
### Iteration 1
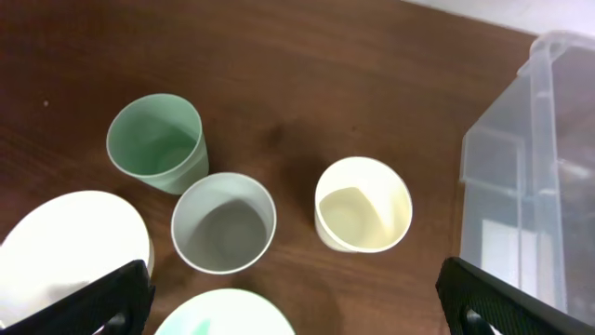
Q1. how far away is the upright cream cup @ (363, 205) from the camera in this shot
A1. 315 millimetres

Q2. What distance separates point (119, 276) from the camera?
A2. 80 millimetres

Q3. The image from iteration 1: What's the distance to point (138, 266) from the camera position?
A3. 89 millimetres


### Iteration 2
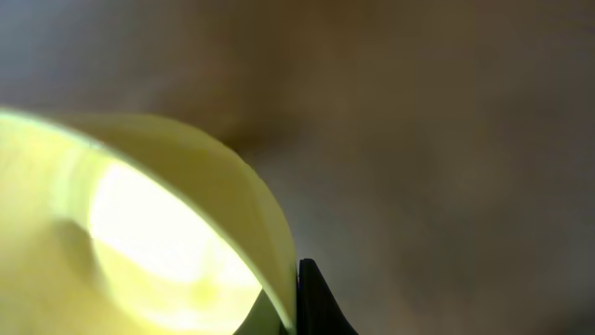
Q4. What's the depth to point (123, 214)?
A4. 127 millimetres

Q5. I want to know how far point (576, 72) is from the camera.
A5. 166 millimetres

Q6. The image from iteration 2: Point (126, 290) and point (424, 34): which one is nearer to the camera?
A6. point (126, 290)

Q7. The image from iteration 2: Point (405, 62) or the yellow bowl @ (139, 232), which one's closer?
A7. the yellow bowl @ (139, 232)


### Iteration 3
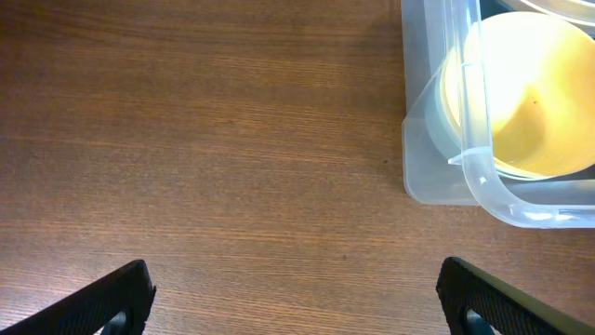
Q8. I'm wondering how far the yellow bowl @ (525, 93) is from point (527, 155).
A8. 53 millimetres


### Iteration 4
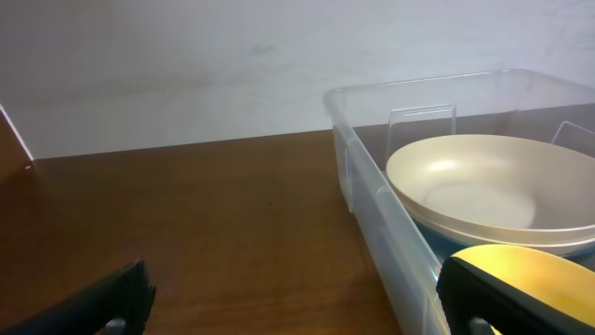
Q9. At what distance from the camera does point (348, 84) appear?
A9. 601 millimetres

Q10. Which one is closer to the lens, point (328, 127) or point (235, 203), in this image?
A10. point (235, 203)

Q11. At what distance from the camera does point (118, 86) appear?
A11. 590 millimetres


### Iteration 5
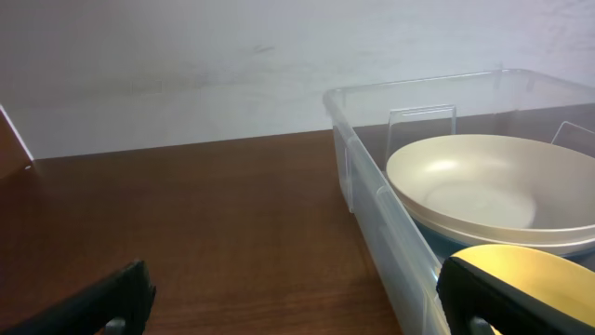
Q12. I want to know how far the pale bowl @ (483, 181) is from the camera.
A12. 375 millimetres

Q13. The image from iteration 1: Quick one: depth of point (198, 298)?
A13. 244 millimetres

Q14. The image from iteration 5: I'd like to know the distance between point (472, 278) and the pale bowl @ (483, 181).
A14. 350 millimetres

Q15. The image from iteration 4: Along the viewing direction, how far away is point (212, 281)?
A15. 320 millimetres

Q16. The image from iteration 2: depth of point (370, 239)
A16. 190 millimetres

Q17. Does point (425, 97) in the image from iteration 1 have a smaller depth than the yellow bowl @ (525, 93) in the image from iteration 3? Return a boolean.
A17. false

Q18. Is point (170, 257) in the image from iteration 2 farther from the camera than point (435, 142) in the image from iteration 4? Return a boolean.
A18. false

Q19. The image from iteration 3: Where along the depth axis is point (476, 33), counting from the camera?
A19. 151 millimetres

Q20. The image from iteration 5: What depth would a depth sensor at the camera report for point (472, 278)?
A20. 79 millimetres

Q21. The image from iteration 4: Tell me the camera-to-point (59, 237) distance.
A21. 407 millimetres

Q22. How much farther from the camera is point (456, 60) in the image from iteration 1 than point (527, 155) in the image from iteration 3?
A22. 178 millimetres

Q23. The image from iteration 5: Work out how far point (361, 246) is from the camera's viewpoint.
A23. 344 millimetres

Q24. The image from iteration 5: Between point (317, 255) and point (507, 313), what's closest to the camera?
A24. point (507, 313)

